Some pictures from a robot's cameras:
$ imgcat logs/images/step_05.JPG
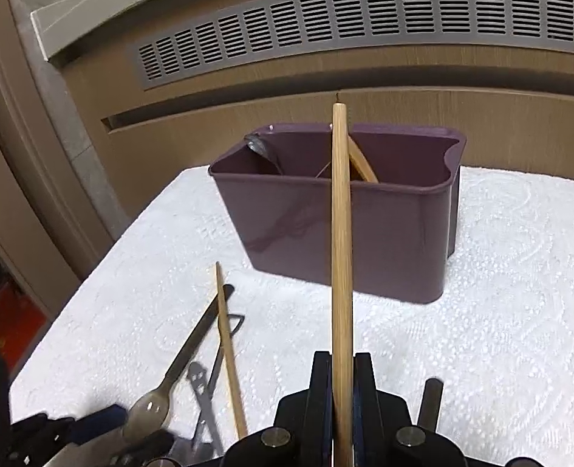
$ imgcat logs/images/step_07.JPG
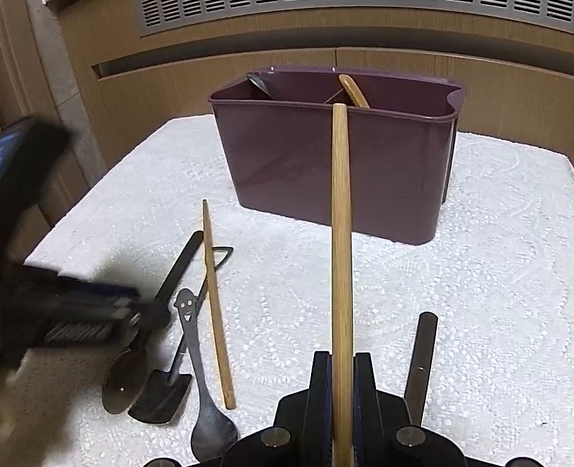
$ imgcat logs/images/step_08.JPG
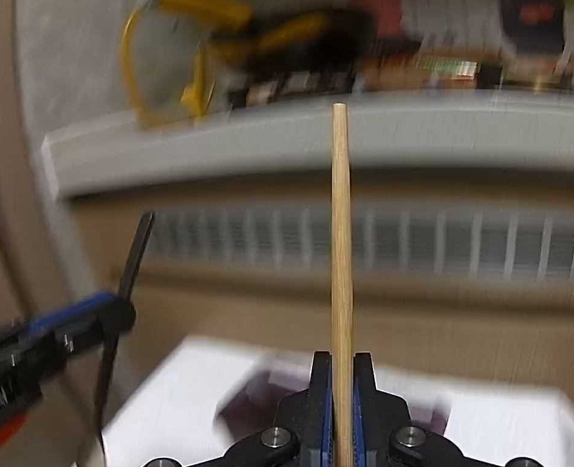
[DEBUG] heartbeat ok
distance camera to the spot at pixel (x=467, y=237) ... 34.7 centimeters
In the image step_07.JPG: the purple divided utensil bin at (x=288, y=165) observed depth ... 28.2 centimeters
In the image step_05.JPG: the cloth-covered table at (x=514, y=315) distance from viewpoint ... 23.4 centimeters
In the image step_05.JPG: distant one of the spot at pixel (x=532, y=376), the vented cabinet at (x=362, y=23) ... the vented cabinet at (x=362, y=23)
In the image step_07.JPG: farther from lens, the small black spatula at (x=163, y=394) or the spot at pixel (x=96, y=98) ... the spot at pixel (x=96, y=98)
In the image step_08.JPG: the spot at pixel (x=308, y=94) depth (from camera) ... 60.6 centimeters
